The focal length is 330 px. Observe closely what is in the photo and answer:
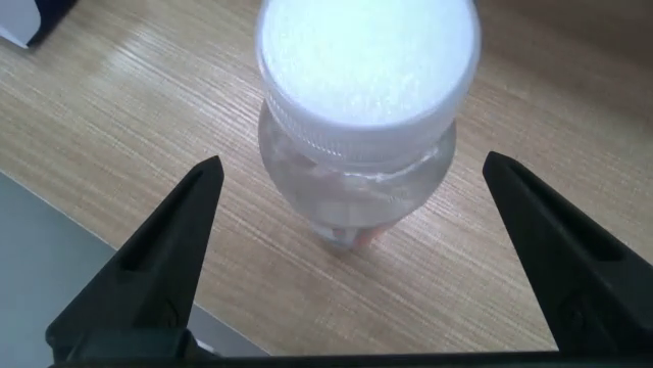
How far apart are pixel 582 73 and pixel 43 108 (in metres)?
0.458

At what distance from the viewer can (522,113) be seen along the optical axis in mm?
265

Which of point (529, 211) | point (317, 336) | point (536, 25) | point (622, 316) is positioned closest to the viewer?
point (622, 316)

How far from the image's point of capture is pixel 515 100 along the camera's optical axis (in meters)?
0.268

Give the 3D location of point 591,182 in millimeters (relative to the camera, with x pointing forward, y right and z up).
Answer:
(251, 206, 1)

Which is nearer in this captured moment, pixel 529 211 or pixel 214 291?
pixel 529 211

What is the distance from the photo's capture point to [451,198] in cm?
25.0

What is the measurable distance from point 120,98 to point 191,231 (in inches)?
9.85

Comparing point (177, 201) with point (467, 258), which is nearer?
point (177, 201)

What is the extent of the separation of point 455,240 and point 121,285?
0.222 m

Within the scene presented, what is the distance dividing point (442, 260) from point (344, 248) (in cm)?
7.1

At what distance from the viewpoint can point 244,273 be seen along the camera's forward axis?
24.2 centimetres

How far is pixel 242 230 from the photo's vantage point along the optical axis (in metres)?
0.250

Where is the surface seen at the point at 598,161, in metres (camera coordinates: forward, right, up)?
(0.255, 0.215, 0.017)

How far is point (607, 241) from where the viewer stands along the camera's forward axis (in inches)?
3.04

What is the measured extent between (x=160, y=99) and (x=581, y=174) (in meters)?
0.344

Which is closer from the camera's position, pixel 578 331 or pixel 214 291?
pixel 578 331

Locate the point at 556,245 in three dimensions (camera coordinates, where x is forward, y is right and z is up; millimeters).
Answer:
(83, 59, -16)

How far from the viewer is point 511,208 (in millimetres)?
102

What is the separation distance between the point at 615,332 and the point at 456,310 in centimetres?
17.7

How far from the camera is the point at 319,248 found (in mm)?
244

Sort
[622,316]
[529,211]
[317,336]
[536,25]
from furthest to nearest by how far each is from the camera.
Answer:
[536,25] → [317,336] → [529,211] → [622,316]

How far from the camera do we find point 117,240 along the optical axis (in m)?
0.252
